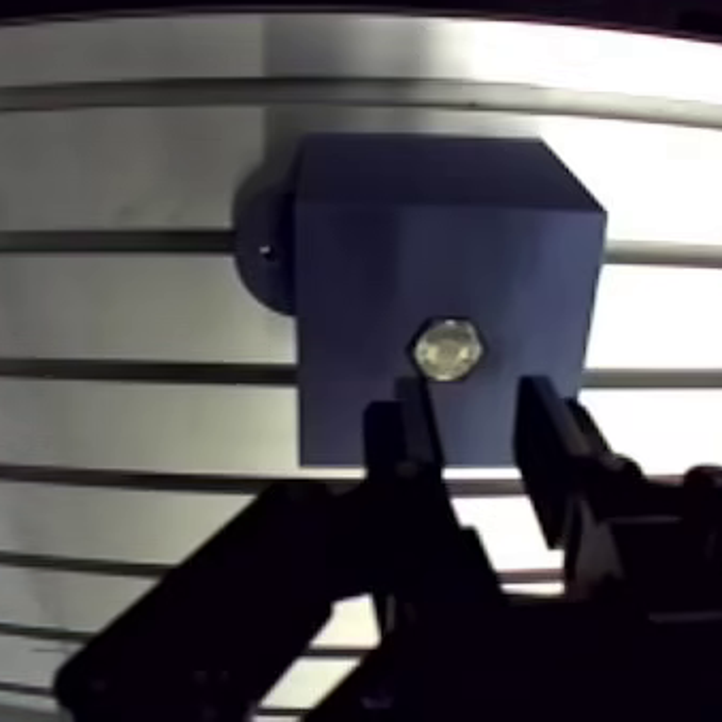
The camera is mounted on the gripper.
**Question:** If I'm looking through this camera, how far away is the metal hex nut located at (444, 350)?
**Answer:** 20.0 centimeters

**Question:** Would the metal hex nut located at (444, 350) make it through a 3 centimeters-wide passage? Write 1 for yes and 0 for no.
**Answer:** 1

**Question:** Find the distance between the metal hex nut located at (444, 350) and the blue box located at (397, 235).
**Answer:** 3.2 centimeters

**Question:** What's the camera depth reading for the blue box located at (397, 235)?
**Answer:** 18.9 centimeters

